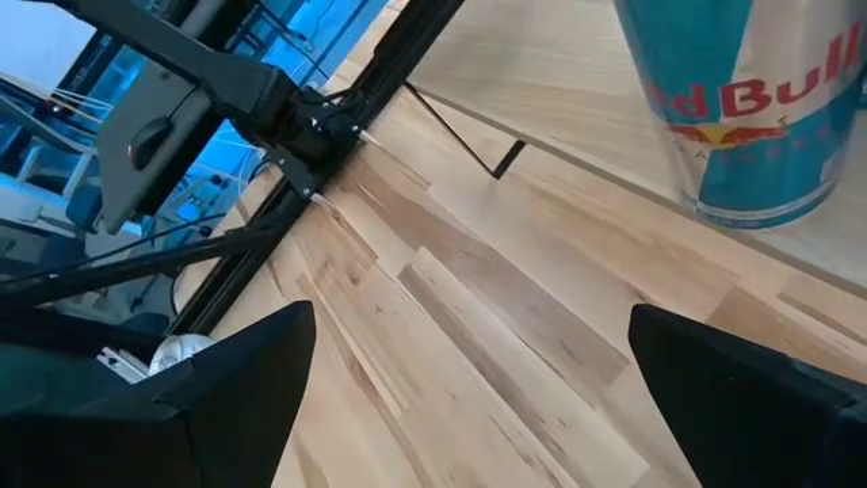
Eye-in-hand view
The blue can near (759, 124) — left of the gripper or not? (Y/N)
N
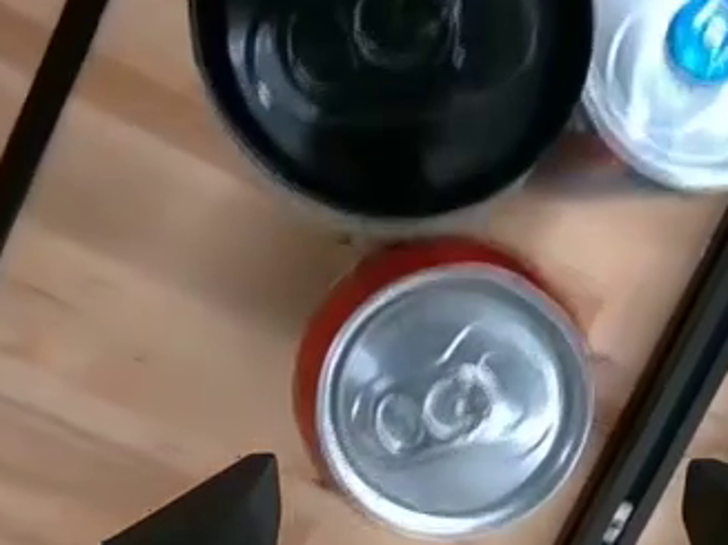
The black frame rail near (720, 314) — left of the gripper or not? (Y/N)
N
